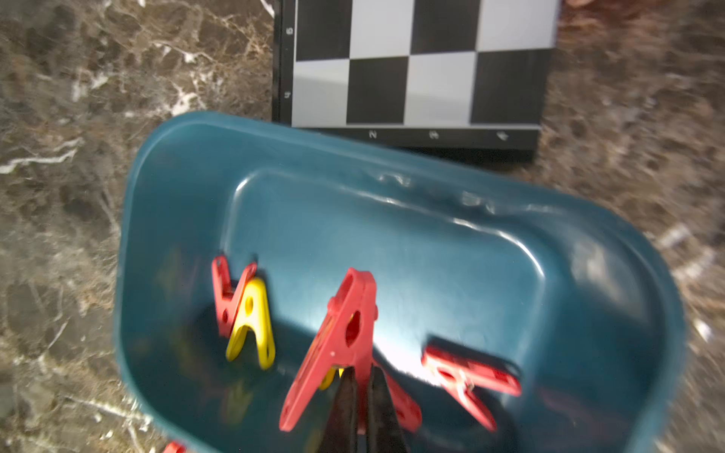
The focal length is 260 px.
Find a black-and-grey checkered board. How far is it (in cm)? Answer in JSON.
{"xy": [398, 73], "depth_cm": 13.1}
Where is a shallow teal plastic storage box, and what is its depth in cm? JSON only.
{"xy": [509, 271], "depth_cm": 15.1}
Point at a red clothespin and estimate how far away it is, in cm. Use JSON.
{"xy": [459, 373], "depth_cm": 15.2}
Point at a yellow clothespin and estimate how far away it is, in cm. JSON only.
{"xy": [253, 313], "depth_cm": 18.1}
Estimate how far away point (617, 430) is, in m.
0.095
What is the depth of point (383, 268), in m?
0.169
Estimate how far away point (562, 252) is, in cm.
13.4
